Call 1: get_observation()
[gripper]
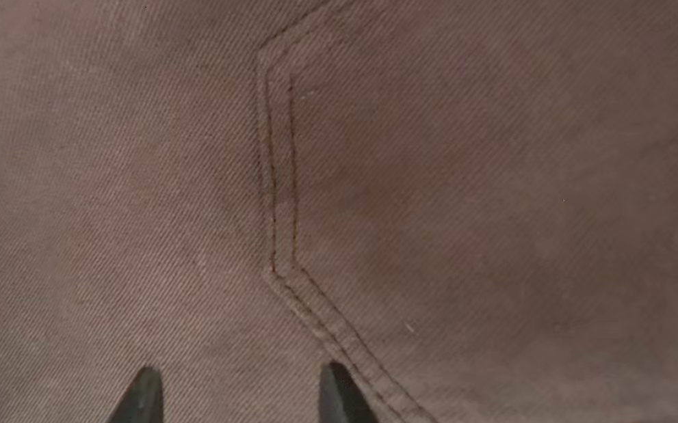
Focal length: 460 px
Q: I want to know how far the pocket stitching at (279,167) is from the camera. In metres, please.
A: 0.125 m
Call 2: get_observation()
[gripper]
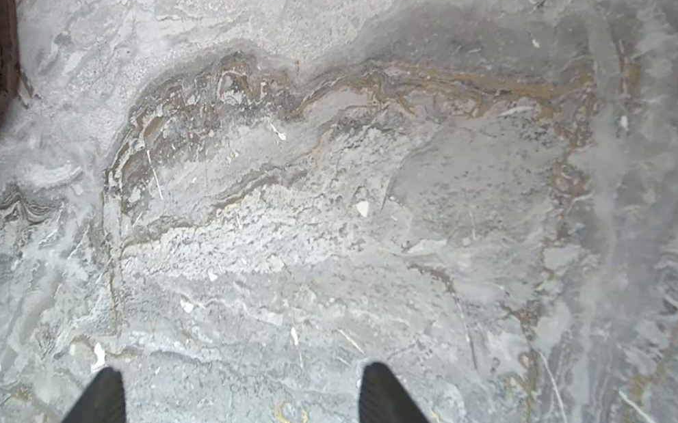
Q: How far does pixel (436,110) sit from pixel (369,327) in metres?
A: 0.085 m
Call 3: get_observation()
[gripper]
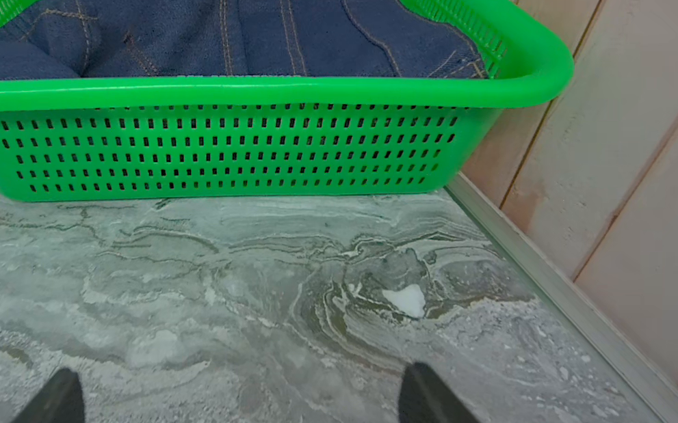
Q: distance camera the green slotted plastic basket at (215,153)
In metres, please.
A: 0.239 m
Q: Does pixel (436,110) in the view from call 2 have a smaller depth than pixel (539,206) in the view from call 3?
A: yes
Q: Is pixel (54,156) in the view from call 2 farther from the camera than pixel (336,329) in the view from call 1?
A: yes
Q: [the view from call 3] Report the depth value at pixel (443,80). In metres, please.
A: 0.226 m
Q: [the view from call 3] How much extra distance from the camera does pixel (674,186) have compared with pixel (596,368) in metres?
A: 0.040 m
